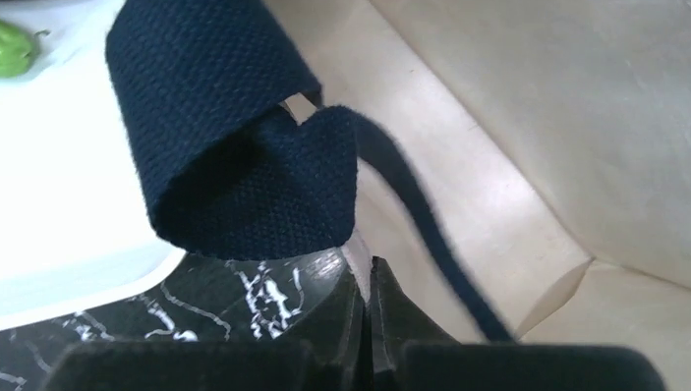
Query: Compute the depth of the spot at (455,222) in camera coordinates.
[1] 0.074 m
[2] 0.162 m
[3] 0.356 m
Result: [3]
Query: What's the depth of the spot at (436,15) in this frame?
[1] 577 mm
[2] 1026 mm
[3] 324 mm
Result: [3]
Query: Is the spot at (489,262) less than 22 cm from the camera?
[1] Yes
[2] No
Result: [2]
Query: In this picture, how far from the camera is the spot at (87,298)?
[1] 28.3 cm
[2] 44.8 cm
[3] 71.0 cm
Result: [1]
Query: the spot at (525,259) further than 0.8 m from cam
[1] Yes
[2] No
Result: [2]
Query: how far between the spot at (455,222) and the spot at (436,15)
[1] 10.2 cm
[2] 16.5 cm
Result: [2]
